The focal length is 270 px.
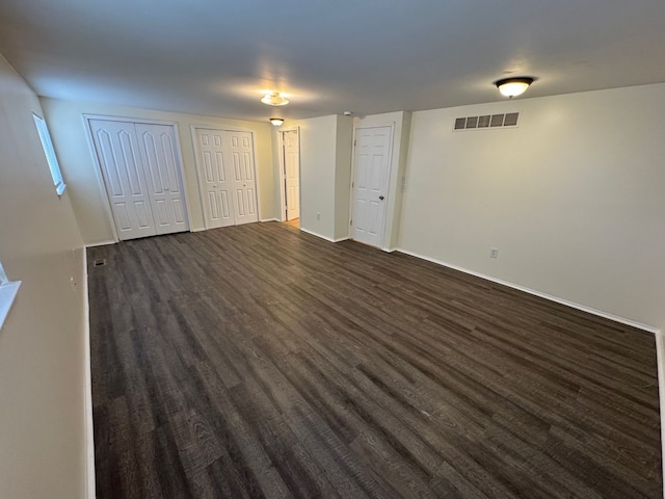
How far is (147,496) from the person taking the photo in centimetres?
131

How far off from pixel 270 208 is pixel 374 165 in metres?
3.11

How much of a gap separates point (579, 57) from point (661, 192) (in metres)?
1.73

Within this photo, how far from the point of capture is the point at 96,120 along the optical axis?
4.27m

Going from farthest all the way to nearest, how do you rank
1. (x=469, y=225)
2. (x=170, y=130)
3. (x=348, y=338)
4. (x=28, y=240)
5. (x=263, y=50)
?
(x=170, y=130) → (x=469, y=225) → (x=348, y=338) → (x=263, y=50) → (x=28, y=240)

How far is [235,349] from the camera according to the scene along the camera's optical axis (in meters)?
2.31

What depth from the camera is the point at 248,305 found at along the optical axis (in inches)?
118

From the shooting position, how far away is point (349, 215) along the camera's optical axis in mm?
5352

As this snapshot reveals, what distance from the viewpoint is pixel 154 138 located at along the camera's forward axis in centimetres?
485

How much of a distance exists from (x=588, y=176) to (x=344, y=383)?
3.28 m

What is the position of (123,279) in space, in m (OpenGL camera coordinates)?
(-2.76, -0.39, -3.50)

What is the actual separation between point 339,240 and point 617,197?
383cm

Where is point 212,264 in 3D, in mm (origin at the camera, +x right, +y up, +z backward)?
(-1828, -229, -4043)

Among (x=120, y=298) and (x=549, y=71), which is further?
(x=120, y=298)

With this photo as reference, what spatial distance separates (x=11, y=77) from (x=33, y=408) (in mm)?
2779

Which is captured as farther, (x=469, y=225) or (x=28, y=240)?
(x=469, y=225)

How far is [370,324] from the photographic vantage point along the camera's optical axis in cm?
271

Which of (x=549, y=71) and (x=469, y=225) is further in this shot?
(x=469, y=225)

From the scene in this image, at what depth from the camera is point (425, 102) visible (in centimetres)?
341

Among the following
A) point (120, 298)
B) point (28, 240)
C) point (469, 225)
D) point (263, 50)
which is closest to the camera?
point (28, 240)

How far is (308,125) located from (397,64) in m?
3.41

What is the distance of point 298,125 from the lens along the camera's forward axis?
5371 millimetres

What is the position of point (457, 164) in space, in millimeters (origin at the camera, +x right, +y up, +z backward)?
(1786, 1208, -3787)
